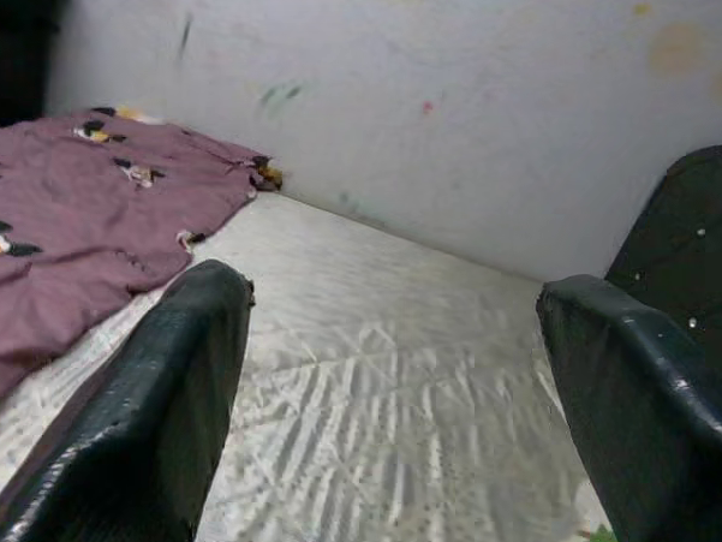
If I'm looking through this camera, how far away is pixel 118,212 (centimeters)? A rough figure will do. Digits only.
103

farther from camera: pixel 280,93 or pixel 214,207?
pixel 280,93

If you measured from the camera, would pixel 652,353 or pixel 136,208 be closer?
pixel 652,353

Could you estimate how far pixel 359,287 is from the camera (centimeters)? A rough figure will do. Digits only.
114

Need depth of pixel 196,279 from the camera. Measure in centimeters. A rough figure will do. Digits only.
9

